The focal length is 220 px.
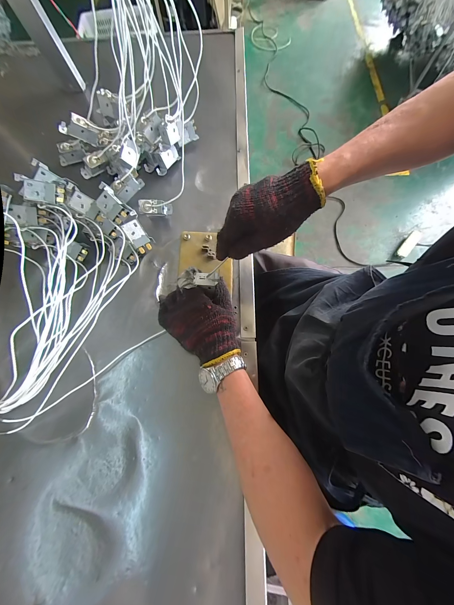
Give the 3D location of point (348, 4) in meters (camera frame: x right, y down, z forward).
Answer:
(0.892, -2.188, 1.621)

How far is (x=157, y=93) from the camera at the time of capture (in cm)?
45.0

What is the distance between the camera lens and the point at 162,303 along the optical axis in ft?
1.208

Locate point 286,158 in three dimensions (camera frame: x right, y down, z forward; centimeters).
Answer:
(36.8, -88.6, 136.1)

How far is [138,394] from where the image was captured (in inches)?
13.44

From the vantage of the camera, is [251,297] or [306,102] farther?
[306,102]

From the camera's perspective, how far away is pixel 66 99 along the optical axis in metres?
0.595

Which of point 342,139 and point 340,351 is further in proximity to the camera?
point 342,139

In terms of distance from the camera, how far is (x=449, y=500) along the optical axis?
0.453 feet

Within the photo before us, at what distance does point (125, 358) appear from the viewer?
36.3 cm

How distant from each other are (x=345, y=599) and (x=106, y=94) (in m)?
0.733

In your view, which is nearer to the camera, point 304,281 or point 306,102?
point 304,281

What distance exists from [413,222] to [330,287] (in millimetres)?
1280

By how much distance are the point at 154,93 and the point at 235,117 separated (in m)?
0.181

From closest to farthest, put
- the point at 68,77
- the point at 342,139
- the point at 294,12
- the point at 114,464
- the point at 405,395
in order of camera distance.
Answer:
1. the point at 405,395
2. the point at 114,464
3. the point at 68,77
4. the point at 342,139
5. the point at 294,12

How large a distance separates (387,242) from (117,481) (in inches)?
59.28

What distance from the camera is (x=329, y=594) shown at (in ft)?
0.546

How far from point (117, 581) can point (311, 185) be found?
0.538 meters

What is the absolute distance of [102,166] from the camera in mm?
476

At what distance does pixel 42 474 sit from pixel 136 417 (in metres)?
0.144

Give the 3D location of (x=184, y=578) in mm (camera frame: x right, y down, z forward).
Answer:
(-53, 347, 280)

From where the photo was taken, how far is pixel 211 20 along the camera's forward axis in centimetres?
158.5

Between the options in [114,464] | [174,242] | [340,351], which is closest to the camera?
[340,351]
